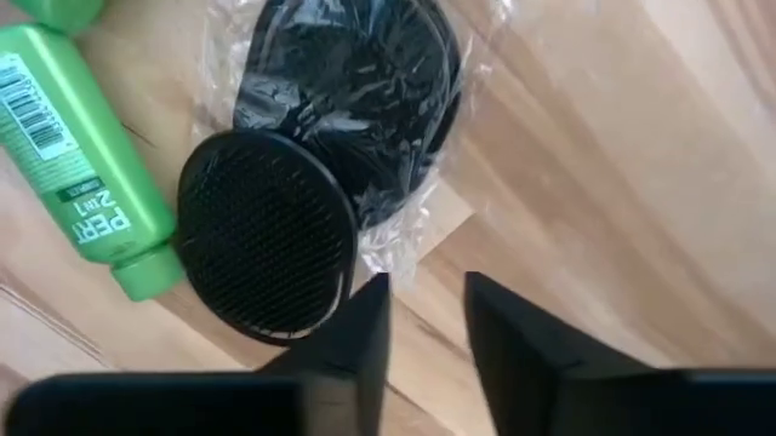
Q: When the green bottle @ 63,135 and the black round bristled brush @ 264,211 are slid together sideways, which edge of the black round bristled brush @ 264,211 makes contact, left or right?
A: left
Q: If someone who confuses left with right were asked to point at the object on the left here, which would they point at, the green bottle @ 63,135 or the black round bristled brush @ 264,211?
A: the black round bristled brush
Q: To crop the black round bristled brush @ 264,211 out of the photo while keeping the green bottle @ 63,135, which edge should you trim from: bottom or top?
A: bottom
